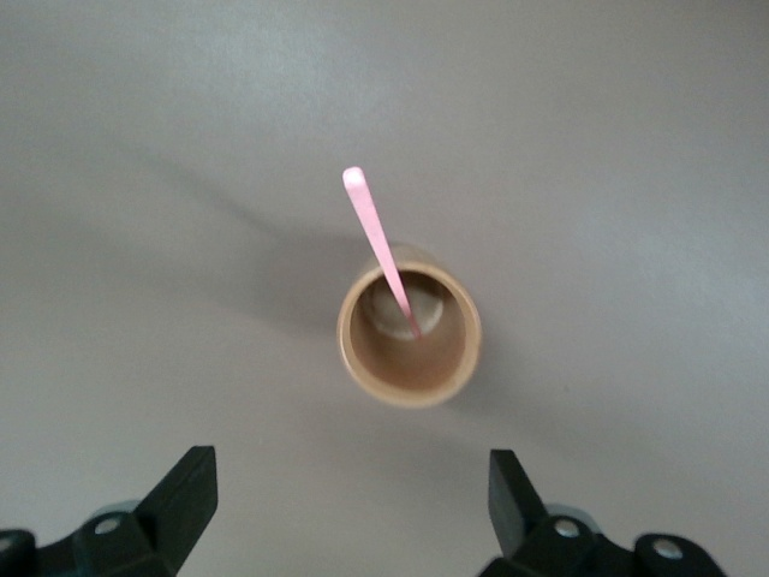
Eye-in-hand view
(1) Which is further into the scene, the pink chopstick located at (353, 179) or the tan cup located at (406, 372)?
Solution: tan cup
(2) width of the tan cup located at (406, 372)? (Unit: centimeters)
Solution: 8.5
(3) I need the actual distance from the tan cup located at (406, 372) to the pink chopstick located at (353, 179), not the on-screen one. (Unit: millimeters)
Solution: 172
